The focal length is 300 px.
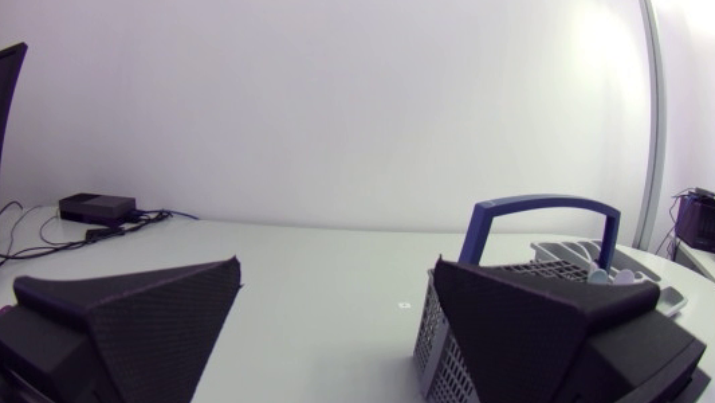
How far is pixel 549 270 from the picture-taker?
0.951ft

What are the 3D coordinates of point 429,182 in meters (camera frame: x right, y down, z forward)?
(0.199, -0.052, 0.816)

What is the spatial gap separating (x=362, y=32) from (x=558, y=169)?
0.764 metres

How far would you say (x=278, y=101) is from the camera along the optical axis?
2.352 feet

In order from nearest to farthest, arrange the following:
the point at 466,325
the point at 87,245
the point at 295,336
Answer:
the point at 466,325 < the point at 295,336 < the point at 87,245

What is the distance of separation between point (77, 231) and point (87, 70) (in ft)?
1.675

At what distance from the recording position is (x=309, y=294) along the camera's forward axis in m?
0.468

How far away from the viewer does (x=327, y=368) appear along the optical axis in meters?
0.306

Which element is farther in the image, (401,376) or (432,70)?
(432,70)

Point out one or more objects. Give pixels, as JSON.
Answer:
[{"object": "basket", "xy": [456, 355]}]

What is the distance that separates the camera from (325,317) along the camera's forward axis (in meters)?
0.408

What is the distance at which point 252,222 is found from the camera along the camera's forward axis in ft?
2.575

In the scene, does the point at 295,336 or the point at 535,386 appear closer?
the point at 535,386

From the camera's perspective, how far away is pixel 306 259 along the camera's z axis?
597mm

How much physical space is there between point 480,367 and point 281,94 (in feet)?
2.457

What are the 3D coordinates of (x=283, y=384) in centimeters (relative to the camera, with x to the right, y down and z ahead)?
(-7.4, 19.4, 27.2)

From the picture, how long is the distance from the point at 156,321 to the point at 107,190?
967mm

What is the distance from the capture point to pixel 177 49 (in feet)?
2.099
